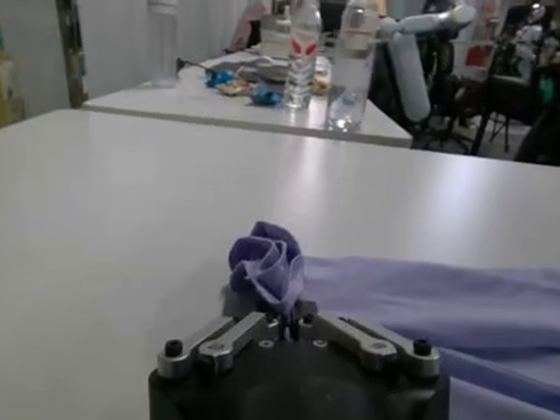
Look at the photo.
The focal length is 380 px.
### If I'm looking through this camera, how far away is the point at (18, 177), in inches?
13.6 inches

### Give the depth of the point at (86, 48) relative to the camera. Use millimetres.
1892 millimetres

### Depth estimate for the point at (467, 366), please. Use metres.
0.229 metres

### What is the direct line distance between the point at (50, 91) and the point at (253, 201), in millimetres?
644 millimetres

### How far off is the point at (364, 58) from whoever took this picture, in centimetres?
63.4 centimetres

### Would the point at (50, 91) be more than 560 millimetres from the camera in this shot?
Yes

